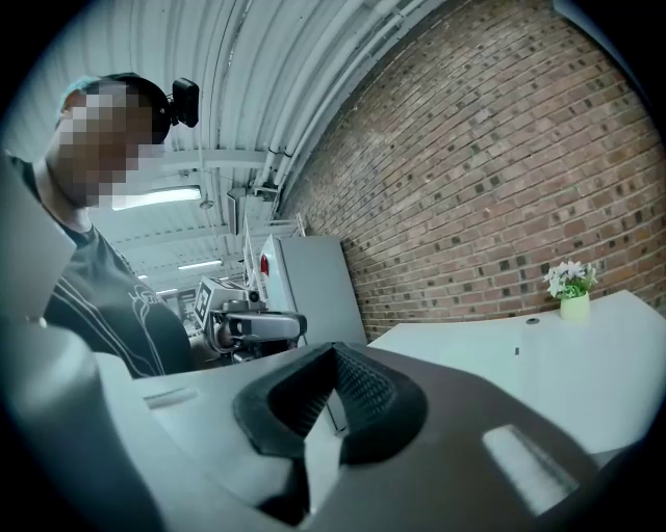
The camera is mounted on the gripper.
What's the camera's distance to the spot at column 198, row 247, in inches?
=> Depth: 125.9 in.
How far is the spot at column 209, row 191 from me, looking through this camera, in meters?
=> It's 1.899 m away.
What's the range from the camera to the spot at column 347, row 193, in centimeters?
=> I'd say 121.1 cm.
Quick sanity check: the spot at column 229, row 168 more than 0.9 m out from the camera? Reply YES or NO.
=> YES
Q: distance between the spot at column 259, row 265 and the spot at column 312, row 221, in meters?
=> approx 0.742 m
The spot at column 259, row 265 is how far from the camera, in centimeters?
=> Roughly 143.2 cm.
